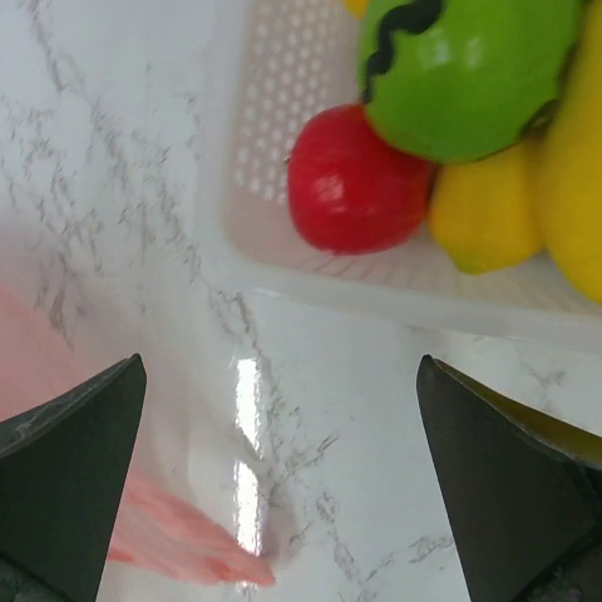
In the camera image, if the gripper moves a little to the right, is it moving away from or toward the green fruit at (458, 74)?
toward
If this photo were mirrored horizontally, which would appear on the left, the green fruit at (458, 74) or the wrinkled red fruit at (358, 191)?
the green fruit
Does a band rising from the image's bottom edge touch the yellow fruit at (480, 213) before it touches the green fruit at (458, 74)?
yes
After rotating the frame by 180°, which direction from the yellow fruit at (480, 213), right or left, would you look to find the wrinkled red fruit at (358, 191)?
right
